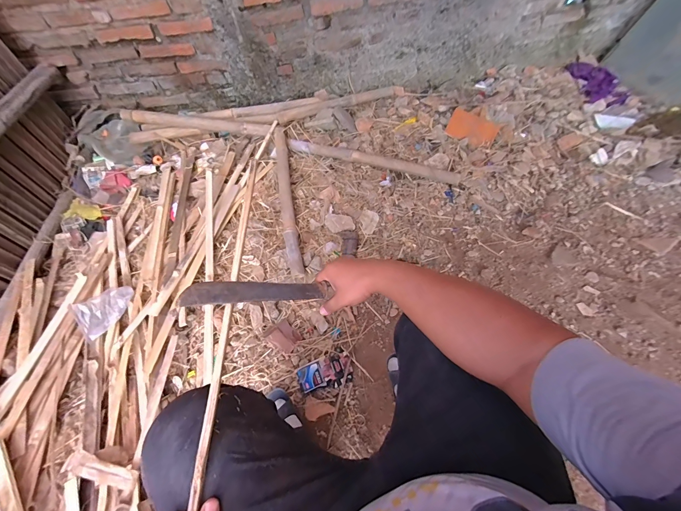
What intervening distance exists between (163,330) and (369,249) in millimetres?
656

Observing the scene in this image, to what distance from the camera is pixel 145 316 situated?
2.811 ft

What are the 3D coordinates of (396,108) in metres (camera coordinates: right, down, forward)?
(0.258, -0.679, 1.375)

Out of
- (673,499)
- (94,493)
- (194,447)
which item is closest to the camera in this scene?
(673,499)

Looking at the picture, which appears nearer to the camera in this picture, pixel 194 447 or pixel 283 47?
pixel 194 447

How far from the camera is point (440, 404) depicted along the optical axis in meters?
0.413

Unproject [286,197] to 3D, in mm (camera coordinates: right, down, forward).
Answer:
(-190, -205, 1048)

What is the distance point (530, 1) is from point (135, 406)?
7.231 ft

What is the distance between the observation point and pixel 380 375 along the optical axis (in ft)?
2.648

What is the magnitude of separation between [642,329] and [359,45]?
145.1 centimetres

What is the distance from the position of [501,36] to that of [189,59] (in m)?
1.441

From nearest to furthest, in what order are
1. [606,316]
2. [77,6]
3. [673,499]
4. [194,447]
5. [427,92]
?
[673,499] < [194,447] < [606,316] < [77,6] < [427,92]

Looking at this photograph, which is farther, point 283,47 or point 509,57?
point 509,57

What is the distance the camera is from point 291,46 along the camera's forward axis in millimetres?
1255

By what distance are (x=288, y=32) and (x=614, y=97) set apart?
1.508 meters

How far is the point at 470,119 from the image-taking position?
1223 millimetres

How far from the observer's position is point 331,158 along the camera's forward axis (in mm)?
1175

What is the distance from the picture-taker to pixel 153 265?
0.944 metres

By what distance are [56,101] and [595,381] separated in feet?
6.169

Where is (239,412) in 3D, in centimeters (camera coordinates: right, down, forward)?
(-14.0, 21.8, 41.3)

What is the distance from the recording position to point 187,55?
121.6 centimetres

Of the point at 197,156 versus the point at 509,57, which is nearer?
the point at 197,156

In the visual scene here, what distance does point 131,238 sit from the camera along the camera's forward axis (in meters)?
1.039
